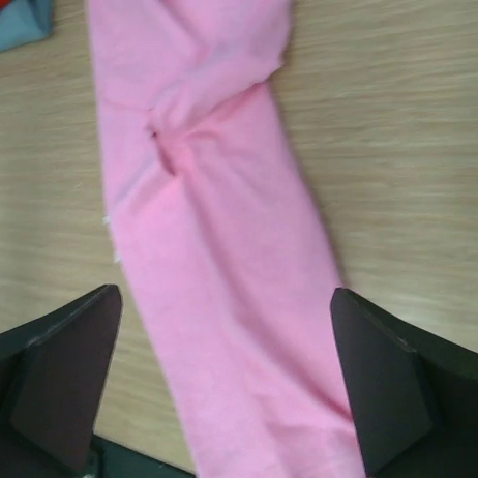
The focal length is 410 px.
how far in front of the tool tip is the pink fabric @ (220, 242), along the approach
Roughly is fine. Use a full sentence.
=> Along the tool axis, the pink fabric sits beyond the tool tip by 7 inches.
